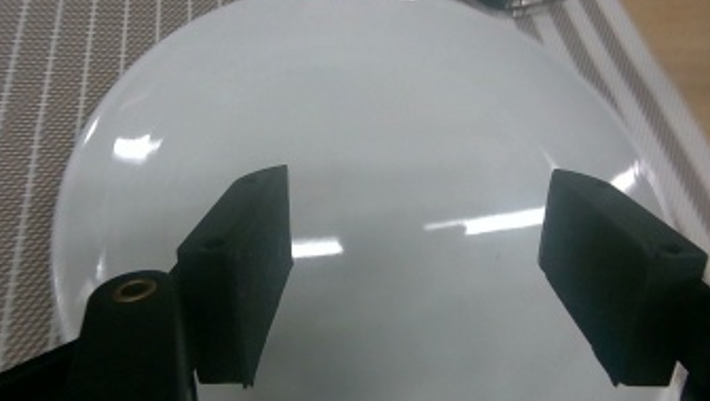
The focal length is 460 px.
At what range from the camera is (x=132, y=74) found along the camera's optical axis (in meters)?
0.16

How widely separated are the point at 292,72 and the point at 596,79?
0.15 m

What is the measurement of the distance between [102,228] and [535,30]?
0.689 ft

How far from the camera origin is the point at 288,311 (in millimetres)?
148

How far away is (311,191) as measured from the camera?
0.17 metres

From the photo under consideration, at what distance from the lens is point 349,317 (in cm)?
14.9

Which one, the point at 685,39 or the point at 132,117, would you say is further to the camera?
the point at 685,39

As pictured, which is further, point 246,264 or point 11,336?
point 11,336

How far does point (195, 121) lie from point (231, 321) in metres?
0.11

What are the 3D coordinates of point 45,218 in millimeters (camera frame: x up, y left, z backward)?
(-6, 101, -154)

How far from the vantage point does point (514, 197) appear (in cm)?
17.5

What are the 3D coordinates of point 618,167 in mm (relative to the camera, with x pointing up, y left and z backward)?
(13, -102, -173)

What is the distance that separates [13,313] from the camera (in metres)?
0.14

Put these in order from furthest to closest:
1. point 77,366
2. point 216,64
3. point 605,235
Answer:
point 216,64, point 605,235, point 77,366

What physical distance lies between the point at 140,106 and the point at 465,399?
0.14 meters

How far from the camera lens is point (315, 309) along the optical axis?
0.15 m

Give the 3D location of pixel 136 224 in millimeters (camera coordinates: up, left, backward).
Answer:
(-8, 69, -148)

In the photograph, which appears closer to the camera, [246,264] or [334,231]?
[246,264]

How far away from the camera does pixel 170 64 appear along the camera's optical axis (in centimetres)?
16.5

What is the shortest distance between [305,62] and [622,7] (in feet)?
0.61

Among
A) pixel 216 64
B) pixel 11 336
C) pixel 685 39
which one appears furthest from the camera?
pixel 685 39

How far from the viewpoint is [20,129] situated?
0.546 ft
